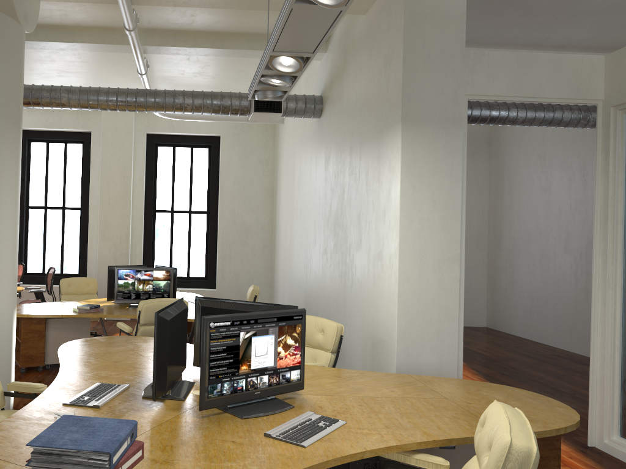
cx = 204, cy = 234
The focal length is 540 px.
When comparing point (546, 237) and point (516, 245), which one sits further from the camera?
point (516, 245)

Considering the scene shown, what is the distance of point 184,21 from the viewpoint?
6785mm

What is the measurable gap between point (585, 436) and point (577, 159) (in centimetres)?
586

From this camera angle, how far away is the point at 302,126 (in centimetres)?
880

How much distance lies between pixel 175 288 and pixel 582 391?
5240 mm

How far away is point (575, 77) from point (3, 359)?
5645mm

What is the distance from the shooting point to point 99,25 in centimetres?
702

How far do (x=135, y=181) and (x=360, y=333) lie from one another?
6986mm

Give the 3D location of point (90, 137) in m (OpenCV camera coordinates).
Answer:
(-2.45, -2.08, 11.65)

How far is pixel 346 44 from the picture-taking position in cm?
639

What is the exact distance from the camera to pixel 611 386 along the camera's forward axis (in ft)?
15.0

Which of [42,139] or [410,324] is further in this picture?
[42,139]

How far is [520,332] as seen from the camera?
10.5 m

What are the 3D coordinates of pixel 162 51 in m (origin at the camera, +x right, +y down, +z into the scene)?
(-0.59, -2.53, 7.49)

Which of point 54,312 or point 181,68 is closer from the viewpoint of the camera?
point 54,312

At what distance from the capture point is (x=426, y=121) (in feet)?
15.3

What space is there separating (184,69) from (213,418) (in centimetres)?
688

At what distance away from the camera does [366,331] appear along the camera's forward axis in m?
5.41

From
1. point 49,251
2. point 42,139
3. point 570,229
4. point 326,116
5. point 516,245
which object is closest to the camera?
point 326,116

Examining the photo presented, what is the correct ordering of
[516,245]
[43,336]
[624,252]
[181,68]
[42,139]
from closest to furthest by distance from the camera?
1. [624,252]
2. [43,336]
3. [181,68]
4. [516,245]
5. [42,139]

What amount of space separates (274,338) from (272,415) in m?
0.44

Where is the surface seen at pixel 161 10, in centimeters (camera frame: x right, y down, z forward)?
(-52, -269, 648)

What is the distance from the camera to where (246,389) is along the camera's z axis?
308 centimetres
